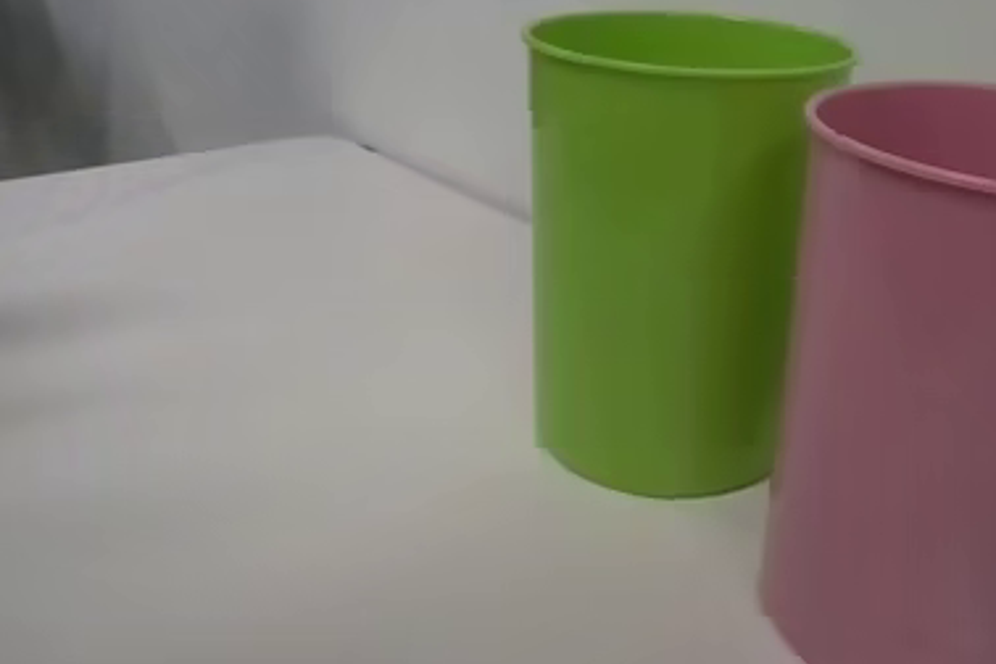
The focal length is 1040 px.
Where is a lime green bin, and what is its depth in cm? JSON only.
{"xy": [670, 193], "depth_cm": 46.5}
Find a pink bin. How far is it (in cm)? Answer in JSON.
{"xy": [986, 351], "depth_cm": 33.9}
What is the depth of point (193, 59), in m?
1.38
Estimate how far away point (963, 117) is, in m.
0.45
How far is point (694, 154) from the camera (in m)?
0.46
